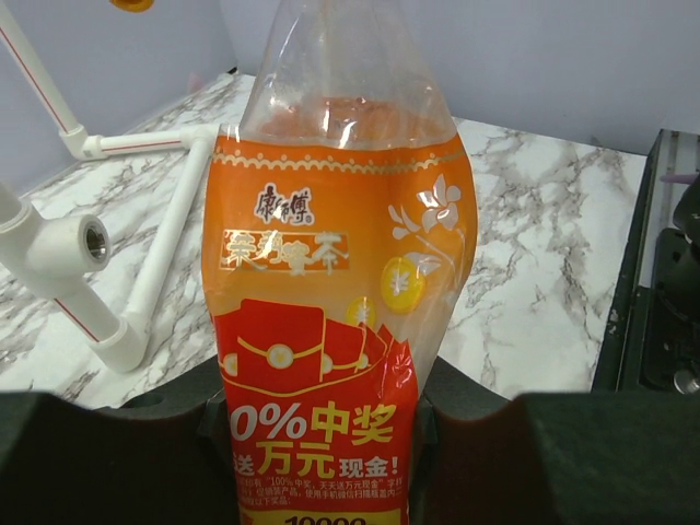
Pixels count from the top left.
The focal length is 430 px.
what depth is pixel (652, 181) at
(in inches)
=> Pixel (652, 181) appears at a camera distance of 20.1 in.
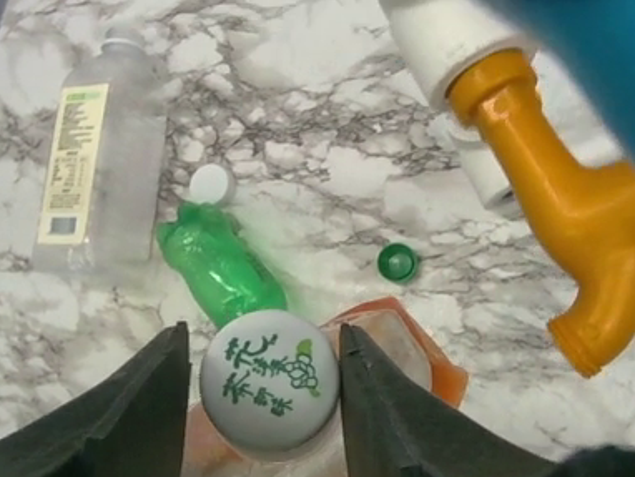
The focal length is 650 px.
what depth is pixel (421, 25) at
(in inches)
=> Pixel (421, 25) appears at a camera distance of 8.1 in.
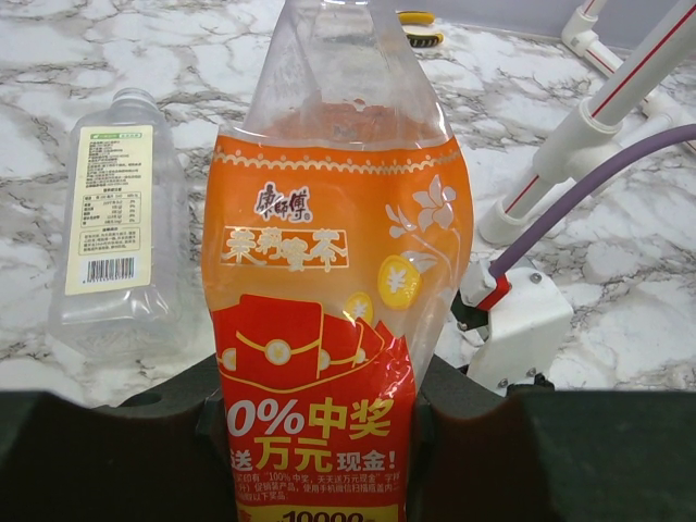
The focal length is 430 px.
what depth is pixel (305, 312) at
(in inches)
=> Pixel (305, 312) appears at a camera distance of 2.9 in.
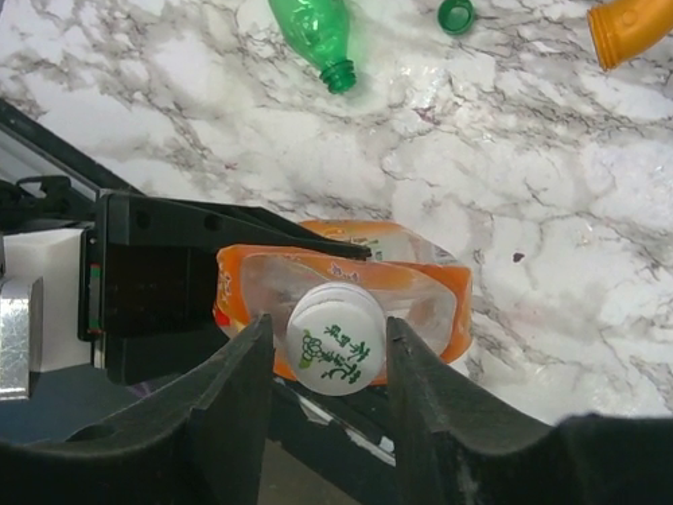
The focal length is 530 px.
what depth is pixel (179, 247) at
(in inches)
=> Pixel (179, 247) appears at a camera distance of 10.2 in.
